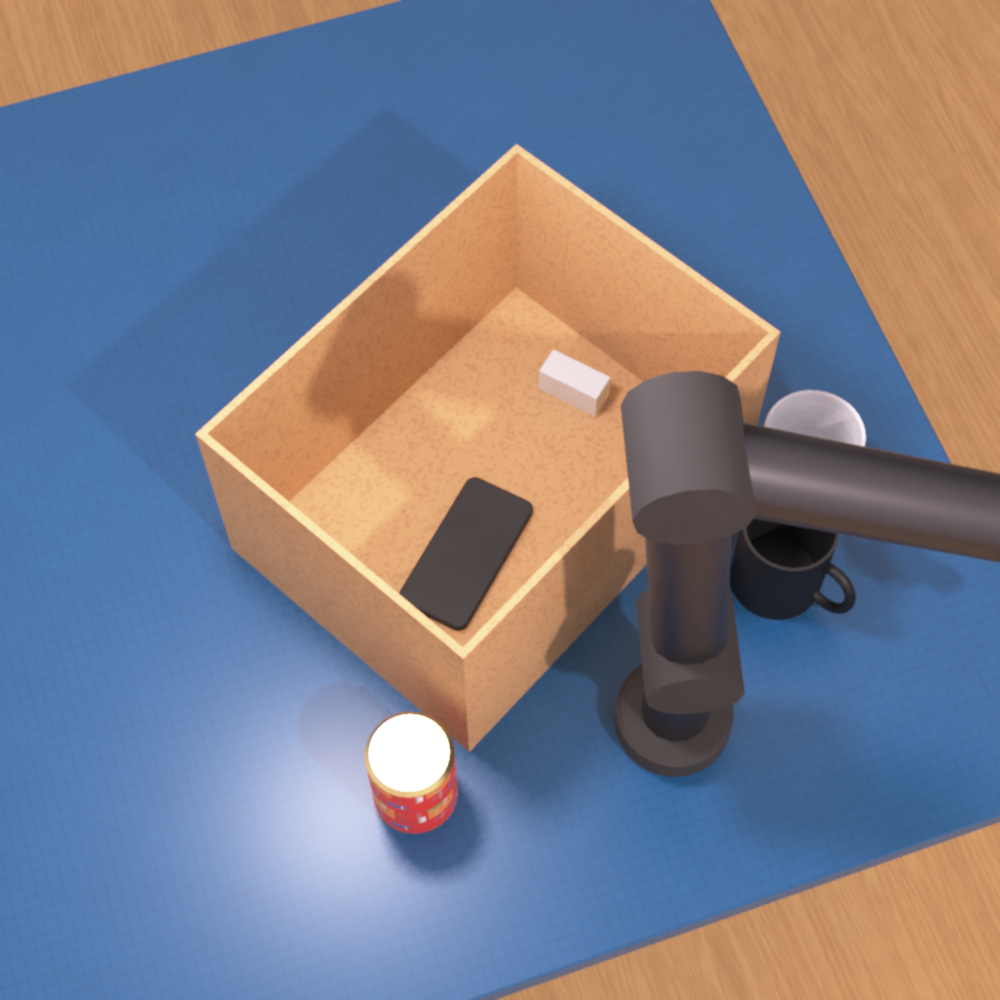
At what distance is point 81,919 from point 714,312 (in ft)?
2.468

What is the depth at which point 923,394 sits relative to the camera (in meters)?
2.596

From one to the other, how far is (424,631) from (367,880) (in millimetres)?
259

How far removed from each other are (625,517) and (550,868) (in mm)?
310

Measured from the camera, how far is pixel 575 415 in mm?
1751

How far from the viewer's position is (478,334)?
179.3 cm

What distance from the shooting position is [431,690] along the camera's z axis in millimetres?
1540

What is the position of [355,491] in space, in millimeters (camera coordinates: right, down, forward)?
(-137, -8, 1714)

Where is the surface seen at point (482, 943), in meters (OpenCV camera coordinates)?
(-0.015, 0.374, 1.523)

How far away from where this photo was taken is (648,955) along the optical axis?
223.5cm

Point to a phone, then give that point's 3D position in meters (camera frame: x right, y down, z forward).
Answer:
[466, 553], at (-0.031, 0.050, 1.675)

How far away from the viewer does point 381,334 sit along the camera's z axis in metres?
1.639

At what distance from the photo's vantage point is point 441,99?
1931 mm

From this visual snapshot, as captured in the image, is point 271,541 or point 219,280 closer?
point 271,541

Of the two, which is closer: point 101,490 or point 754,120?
point 101,490

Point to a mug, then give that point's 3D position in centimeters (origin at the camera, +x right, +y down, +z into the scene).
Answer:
(781, 584), at (24.7, 7.4, 158.6)

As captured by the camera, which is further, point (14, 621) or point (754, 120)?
point (754, 120)

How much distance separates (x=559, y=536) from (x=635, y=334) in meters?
0.205

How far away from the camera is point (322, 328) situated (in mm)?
1541
